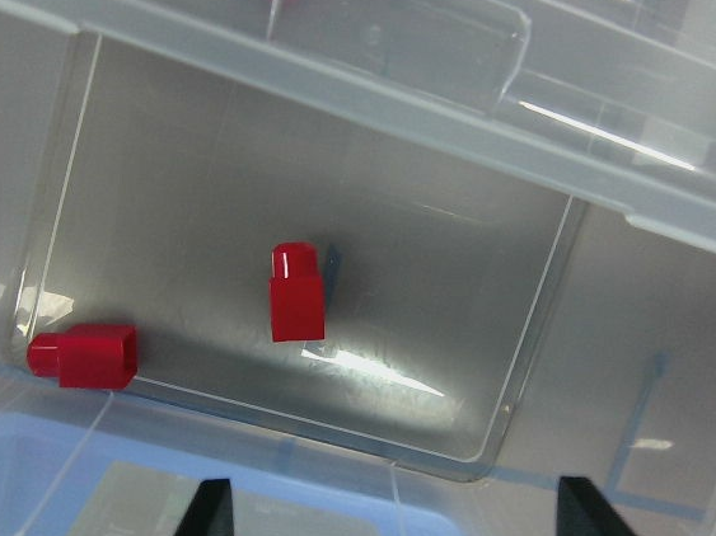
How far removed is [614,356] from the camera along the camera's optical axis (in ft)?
1.33

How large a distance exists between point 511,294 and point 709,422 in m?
0.18

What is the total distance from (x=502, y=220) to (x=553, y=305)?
69mm

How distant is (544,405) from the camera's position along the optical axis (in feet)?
1.34

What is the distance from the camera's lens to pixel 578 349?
0.40 meters

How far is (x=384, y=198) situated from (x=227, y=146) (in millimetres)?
103

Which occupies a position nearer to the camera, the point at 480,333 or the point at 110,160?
the point at 110,160

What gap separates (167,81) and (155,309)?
0.456 ft

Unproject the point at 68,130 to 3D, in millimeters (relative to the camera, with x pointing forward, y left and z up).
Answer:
(349, 172, 82)

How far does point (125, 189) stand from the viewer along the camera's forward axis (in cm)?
35.8

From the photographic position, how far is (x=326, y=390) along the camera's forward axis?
39.0 cm

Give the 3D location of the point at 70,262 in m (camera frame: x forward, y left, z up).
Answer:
(0.361, 0.177, 0.003)

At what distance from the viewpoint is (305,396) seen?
1.276 ft

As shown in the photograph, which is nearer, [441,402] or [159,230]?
[159,230]

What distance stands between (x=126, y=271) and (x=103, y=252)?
0.70 inches

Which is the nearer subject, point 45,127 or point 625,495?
point 45,127

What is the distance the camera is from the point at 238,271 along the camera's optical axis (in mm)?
372

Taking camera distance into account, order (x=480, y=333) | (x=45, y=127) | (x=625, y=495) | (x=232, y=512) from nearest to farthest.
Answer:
(x=232, y=512) → (x=45, y=127) → (x=480, y=333) → (x=625, y=495)

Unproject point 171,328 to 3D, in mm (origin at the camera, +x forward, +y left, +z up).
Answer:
(373, 119, -38)

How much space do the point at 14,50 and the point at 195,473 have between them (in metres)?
0.27

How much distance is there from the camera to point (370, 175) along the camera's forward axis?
14.61 inches

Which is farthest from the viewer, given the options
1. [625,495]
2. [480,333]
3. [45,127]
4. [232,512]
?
[625,495]

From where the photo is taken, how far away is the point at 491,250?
0.39m
